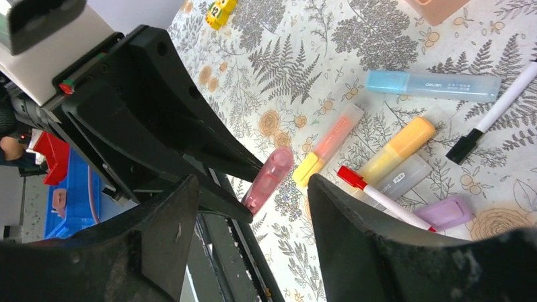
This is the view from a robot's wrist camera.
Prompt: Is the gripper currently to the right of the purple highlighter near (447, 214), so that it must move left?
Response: Nope.

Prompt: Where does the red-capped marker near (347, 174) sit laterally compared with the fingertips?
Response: Best guess: 9.9 centimetres to the right.

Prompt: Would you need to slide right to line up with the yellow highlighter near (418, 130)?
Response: Yep.

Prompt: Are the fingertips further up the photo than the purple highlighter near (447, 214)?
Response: Yep.

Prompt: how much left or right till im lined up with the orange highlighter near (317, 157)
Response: I'd say 7.7 centimetres to the right.

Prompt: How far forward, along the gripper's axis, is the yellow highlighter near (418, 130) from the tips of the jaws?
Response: The yellow highlighter near (418, 130) is 10.5 centimetres ahead.

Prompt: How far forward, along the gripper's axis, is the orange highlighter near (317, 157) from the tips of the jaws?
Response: Around 12.9 centimetres to go.

